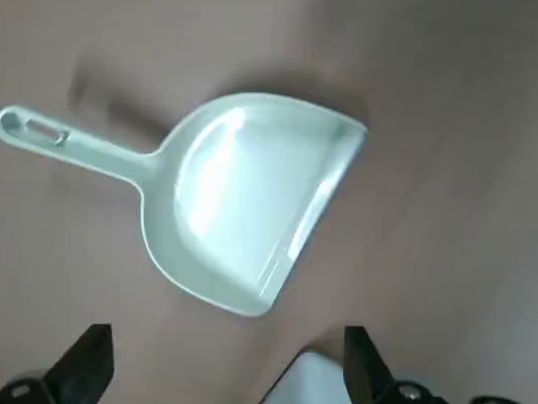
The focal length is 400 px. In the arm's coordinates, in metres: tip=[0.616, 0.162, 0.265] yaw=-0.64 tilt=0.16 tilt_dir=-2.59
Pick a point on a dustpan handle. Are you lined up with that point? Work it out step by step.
Dustpan handle: at (24, 129)
Where the gripper would land: (263, 182)
Error right in the picture ≈ -0.199 m
Error up in the picture ≈ 0.063 m
Picture right, in the arm's axes = (cos(yaw), sin(yaw)) = (cos(-0.64), sin(-0.64)) = (0.802, -0.597)
Picture up, in the arm's axes = (-sin(yaw), cos(yaw)) = (0.597, 0.802)
Move = error right * picture right + error up * picture up = -0.199 * (0.802, -0.597) + 0.063 * (0.597, 0.802) = (-0.122, 0.169) m
Goal = tip + move = (0.616, 0.162) + (-0.122, 0.169) = (0.494, 0.331) m
Distance to move = sqrt((-0.122)^2 + 0.169^2) = 0.208 m
Lined up (within 0.02 m)? 0.208 >= 0.02, so no
